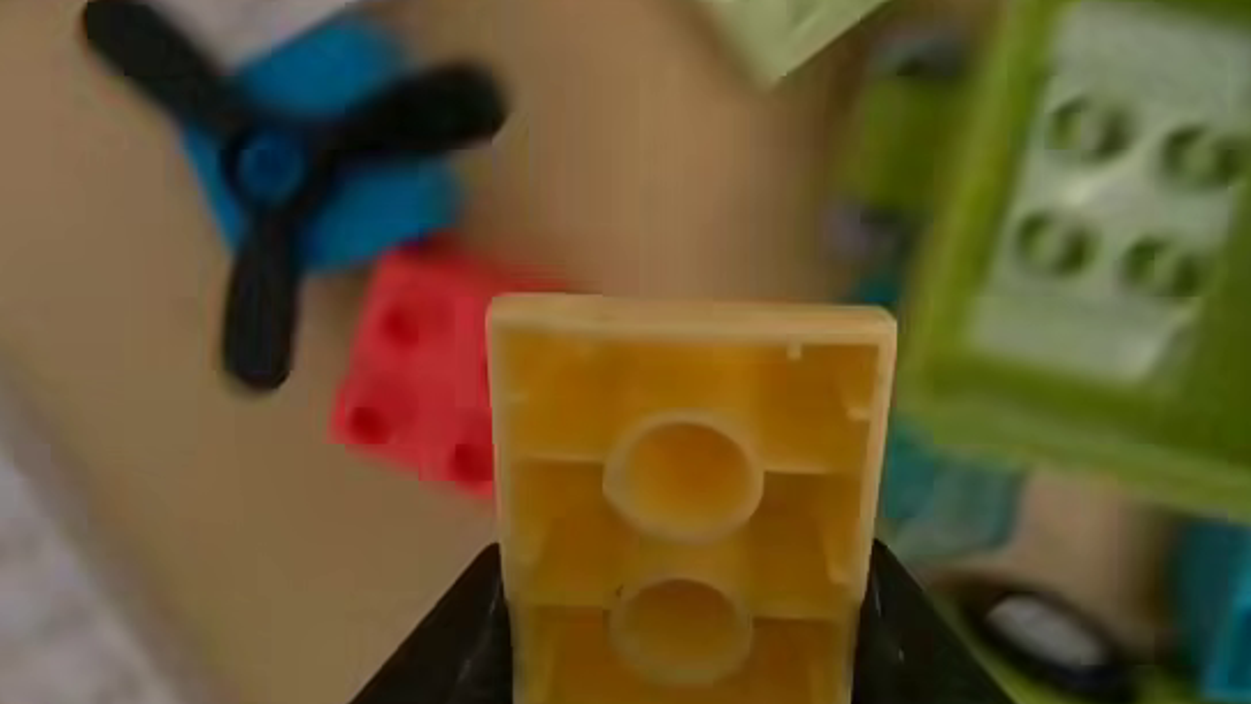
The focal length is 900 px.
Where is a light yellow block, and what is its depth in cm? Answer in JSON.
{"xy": [693, 445], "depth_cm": 7.6}
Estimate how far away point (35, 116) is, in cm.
15.3
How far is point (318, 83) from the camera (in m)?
0.130
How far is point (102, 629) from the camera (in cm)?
16.1
